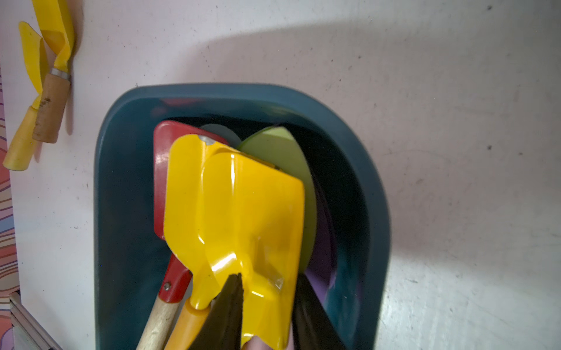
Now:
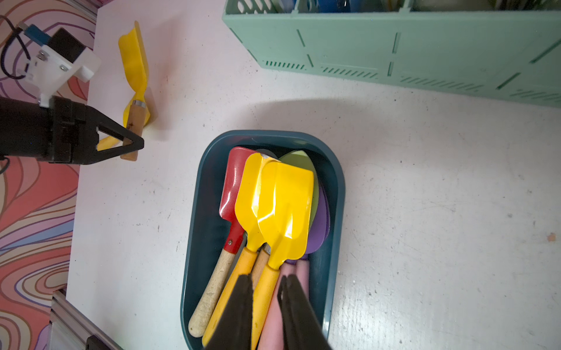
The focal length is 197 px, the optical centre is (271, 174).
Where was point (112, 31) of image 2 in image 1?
out of view
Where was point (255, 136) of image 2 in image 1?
[182, 99]
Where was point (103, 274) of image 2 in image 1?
[51, 282]
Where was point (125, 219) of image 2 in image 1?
[62, 219]
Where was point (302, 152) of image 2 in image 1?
[283, 131]
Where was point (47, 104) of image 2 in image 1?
out of view
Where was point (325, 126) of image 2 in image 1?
[329, 76]
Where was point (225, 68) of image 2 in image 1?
out of view
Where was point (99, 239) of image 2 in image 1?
[40, 240]
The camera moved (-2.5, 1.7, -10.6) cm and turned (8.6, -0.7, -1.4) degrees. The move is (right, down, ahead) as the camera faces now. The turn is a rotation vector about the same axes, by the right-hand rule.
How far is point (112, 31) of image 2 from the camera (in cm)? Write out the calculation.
Same point in image 1: out of view, so can't triangulate
Estimated depth ≈ 47.7 cm
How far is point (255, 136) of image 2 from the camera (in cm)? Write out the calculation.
Same point in image 1: (182, 99)
Lens distortion: small
Corrected for the turn = (182, 99) rotated by (-8.6, 0.7, 1.4) degrees = (190, 130)
Shift in x = 190 - 255 = -65 px
Pixels from centre = 190 - 271 = -81 px
Depth = (focal length · move right - pixels from centre · move ahead) / shift = (197 · (-2.5) - (-81) · (-10.6)) / (-65) = (-492.5 - 858.6) / (-65) = -1351.1 / (-65) = 20.8 cm
